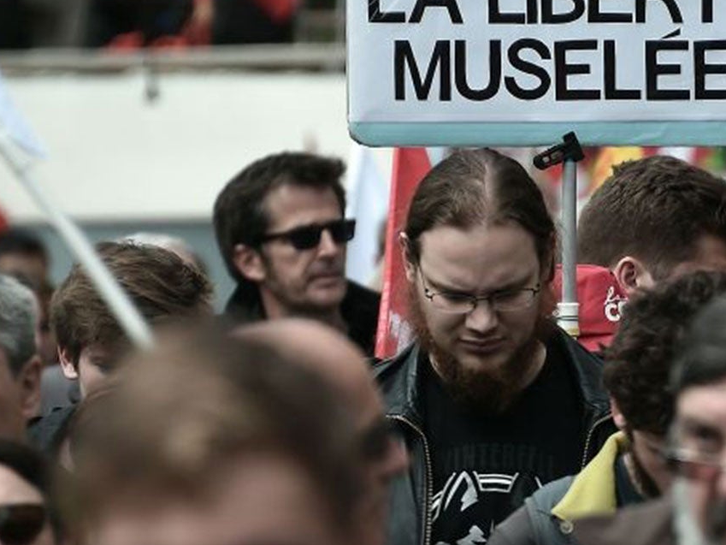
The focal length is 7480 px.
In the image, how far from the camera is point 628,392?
11679 mm

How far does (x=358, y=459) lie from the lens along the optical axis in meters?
7.24

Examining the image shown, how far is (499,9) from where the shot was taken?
1610 cm

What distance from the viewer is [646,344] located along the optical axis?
11703 millimetres

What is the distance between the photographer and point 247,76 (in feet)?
108

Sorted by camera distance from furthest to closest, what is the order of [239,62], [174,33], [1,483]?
[174,33], [239,62], [1,483]

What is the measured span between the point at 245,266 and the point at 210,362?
455 inches

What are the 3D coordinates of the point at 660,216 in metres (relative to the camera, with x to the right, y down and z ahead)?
(0.64, -0.12, 15.98)

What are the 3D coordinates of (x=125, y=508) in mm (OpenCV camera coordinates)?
(-218, 216, 6855)

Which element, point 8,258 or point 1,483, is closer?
point 1,483

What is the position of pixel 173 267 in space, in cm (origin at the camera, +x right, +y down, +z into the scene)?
(-40, -1, 1589)

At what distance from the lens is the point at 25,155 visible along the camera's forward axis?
1262 cm

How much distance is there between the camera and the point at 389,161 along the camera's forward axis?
25.6 m

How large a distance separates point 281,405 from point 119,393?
0.21 meters

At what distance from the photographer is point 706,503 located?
30.6 feet

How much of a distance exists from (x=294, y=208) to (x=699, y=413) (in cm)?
899

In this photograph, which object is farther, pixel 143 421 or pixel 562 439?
pixel 562 439

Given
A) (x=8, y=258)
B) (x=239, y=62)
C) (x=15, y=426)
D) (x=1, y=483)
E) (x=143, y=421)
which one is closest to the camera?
(x=143, y=421)

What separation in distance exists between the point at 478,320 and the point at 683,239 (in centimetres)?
188

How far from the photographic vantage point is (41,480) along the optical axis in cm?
1198

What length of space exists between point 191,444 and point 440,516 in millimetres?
7118

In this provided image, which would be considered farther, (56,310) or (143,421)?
(56,310)

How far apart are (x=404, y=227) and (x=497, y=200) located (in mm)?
565
